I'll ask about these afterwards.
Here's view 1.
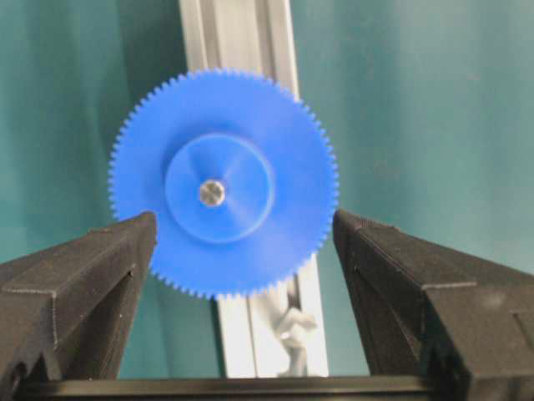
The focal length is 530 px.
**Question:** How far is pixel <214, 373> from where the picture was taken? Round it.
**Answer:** about 0.32 metres

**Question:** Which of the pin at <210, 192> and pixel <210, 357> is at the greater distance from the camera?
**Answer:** pixel <210, 357>

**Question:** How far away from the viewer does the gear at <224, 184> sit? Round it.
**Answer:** about 0.25 metres

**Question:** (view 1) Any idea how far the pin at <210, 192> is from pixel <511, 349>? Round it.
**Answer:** about 0.17 metres

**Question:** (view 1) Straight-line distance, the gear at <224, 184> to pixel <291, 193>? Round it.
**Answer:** about 0.03 metres

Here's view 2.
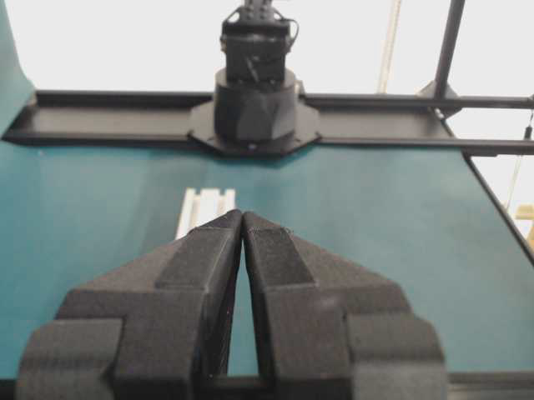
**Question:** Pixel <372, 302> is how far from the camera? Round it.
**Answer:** about 0.09 metres

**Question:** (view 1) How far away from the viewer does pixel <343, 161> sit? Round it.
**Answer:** about 0.30 metres

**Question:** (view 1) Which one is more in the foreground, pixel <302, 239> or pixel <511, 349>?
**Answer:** pixel <511, 349>

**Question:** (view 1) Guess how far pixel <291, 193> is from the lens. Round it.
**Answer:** about 0.26 metres

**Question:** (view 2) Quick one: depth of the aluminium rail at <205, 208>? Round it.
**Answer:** about 0.62 metres

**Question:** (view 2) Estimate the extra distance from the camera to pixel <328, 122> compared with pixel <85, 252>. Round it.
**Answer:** about 0.30 metres

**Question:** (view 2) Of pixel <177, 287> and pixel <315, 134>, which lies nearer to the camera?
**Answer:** pixel <177, 287>

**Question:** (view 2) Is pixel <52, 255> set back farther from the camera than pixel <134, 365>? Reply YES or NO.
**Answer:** YES

